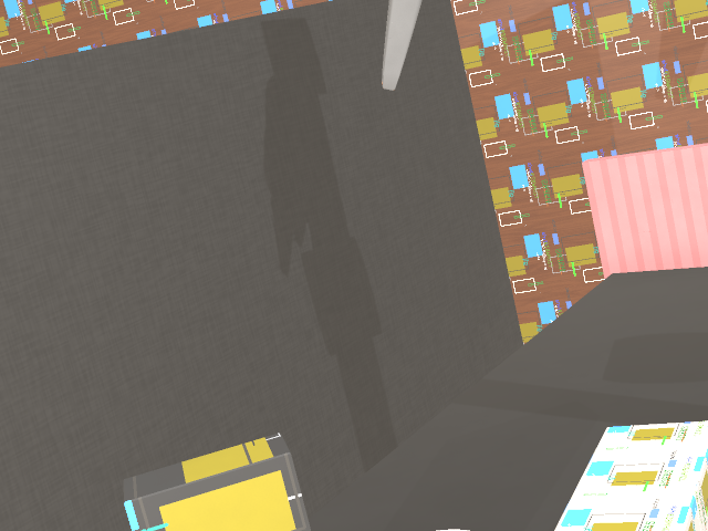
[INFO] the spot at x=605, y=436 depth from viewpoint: 23.3 inches
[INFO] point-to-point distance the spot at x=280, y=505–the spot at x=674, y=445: 8.0 inches
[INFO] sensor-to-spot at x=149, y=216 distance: 42.4 inches
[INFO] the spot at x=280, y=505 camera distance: 23.7 inches
